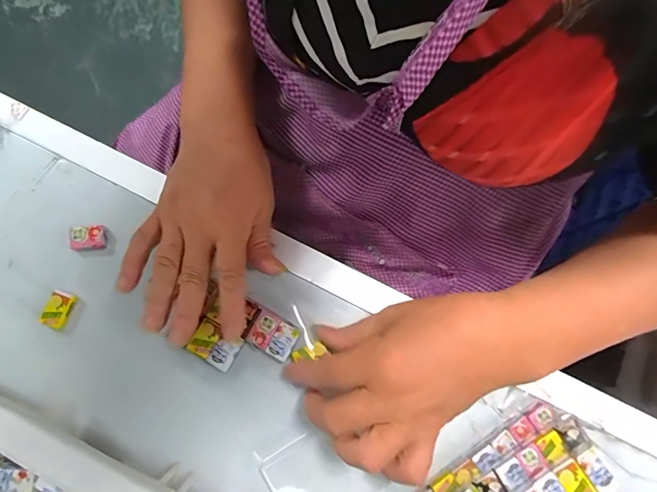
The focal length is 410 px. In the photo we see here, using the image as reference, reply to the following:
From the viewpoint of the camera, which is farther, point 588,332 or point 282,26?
point 588,332

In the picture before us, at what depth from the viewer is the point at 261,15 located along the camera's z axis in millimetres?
240

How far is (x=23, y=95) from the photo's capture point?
3.608 feet

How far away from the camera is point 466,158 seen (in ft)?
0.742

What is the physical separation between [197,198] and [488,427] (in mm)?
262

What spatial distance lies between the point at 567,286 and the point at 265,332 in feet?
0.653

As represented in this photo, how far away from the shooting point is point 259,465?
0.914 feet

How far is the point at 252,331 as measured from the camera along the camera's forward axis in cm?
29.0

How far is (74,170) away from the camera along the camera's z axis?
1.038 ft

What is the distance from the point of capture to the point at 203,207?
26.7 centimetres

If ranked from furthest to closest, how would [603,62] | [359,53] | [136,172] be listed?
[136,172] > [359,53] > [603,62]

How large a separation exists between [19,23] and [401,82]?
1.449 metres

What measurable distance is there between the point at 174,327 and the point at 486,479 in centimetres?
23.0

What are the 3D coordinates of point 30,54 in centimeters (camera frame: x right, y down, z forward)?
(-86.2, -55.3, 113.0)

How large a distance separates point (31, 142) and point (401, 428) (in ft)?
1.142

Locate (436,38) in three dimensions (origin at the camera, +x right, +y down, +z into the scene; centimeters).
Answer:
(5.1, -9.8, 19.6)

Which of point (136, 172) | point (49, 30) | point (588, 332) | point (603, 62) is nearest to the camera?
point (603, 62)

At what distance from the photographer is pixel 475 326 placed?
0.239m

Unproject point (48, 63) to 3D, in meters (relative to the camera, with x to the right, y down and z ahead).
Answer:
(-0.797, -0.519, 1.116)

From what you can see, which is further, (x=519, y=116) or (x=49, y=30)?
(x=49, y=30)

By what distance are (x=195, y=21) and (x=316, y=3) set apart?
0.144 metres

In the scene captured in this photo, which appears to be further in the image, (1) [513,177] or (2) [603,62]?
(1) [513,177]

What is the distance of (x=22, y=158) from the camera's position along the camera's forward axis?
312 mm
